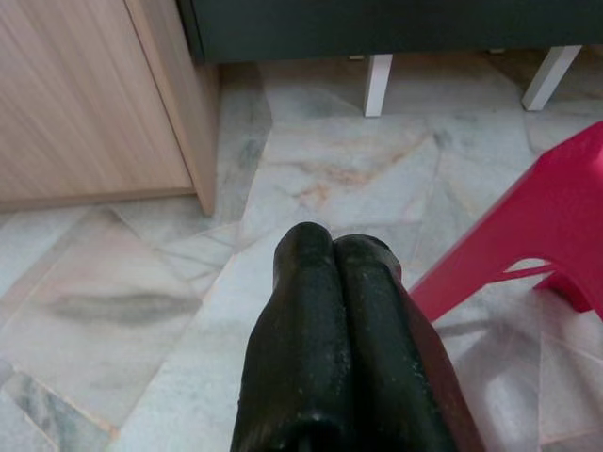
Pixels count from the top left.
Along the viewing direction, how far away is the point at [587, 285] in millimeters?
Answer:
233 mm
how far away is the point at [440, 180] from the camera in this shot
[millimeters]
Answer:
791 mm
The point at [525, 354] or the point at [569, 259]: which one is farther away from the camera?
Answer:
the point at [525, 354]
